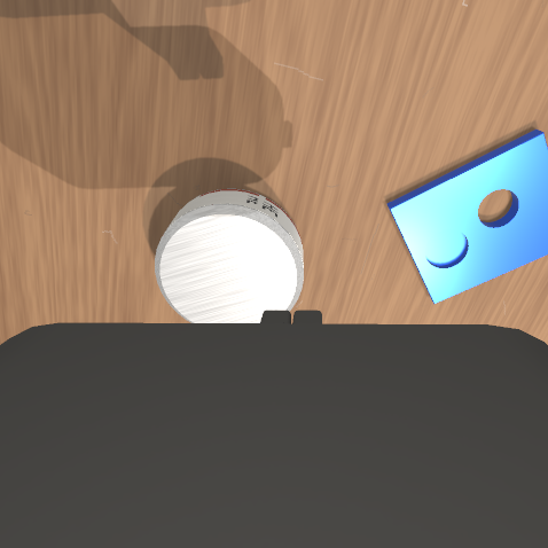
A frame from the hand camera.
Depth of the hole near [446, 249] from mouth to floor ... 0.4 centimetres
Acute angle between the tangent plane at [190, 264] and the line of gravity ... 90°
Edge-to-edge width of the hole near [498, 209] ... 2.4 centimetres
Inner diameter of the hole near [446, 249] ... 2.7 centimetres
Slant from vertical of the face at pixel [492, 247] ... 90°
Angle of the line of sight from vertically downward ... 29°
